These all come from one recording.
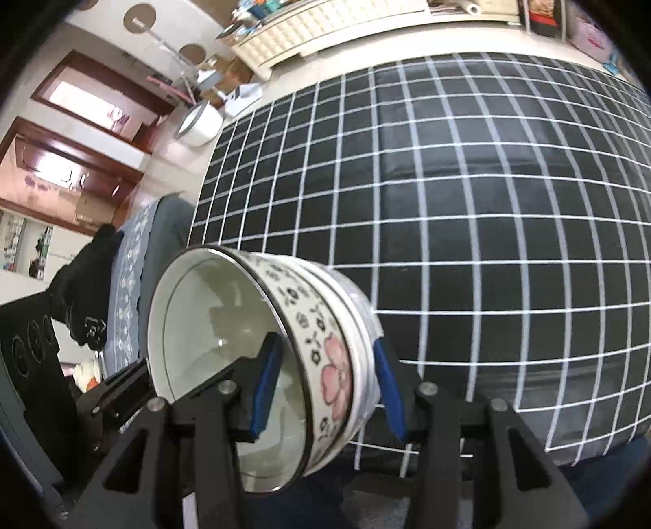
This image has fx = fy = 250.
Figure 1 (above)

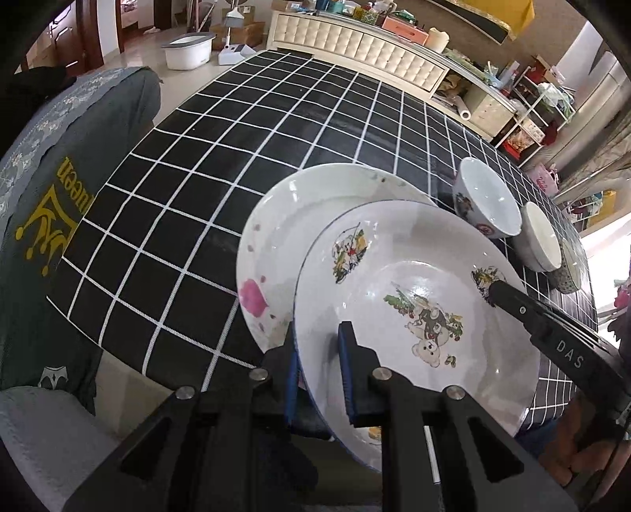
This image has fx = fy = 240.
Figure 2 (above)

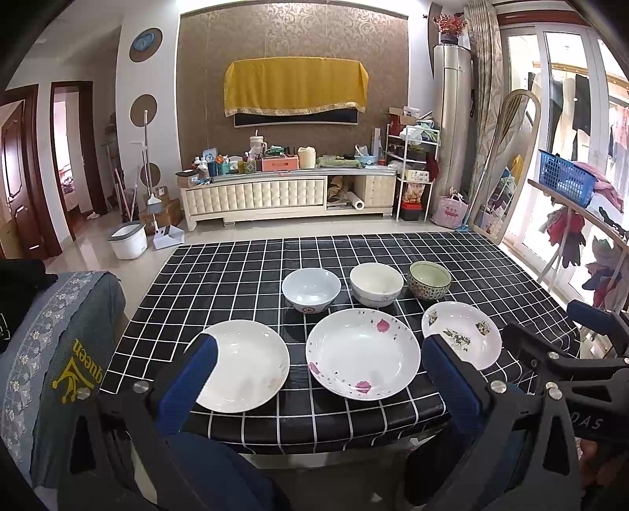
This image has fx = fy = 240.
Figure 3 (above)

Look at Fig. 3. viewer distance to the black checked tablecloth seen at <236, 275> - 0.578 metres
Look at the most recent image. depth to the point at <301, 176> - 1.709 metres
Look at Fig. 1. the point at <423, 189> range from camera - 0.239 metres
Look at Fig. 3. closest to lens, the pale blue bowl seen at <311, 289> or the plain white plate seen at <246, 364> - The plain white plate
